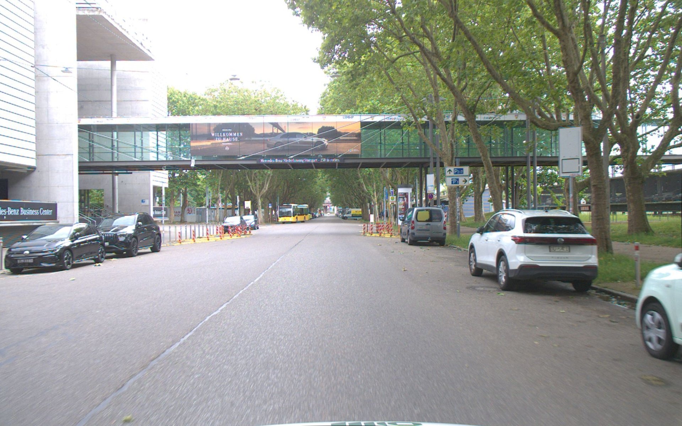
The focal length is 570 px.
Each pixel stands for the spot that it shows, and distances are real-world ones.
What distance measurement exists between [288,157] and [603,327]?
33.5 m

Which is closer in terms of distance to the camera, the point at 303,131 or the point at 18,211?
the point at 18,211

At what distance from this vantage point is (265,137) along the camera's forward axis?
4038cm

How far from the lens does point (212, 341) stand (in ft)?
22.6

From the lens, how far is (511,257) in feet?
38.0

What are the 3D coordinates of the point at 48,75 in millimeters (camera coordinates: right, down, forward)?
(-17675, -7566, 34033)

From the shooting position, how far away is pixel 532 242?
36.3 feet

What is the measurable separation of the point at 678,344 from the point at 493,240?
6872mm

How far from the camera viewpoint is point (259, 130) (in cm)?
4037

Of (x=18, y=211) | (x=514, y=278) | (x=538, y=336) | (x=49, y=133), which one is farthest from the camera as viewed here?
(x=49, y=133)

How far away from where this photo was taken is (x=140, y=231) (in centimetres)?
2462

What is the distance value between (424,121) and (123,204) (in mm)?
26479

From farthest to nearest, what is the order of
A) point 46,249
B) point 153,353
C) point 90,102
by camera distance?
point 90,102
point 46,249
point 153,353

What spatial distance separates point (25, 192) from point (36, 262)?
775 inches

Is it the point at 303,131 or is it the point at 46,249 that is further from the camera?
the point at 303,131

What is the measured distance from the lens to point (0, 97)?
1123 inches

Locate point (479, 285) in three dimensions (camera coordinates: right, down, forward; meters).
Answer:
(2.92, 1.58, 12.61)

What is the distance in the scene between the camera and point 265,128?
40.4m

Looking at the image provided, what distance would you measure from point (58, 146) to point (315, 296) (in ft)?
95.4

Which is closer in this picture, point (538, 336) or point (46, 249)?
point (538, 336)

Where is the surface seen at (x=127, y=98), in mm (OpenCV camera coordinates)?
(-18679, -9067, 48964)

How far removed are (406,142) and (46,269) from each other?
27299 mm

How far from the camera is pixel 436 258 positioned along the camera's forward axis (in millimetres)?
19982
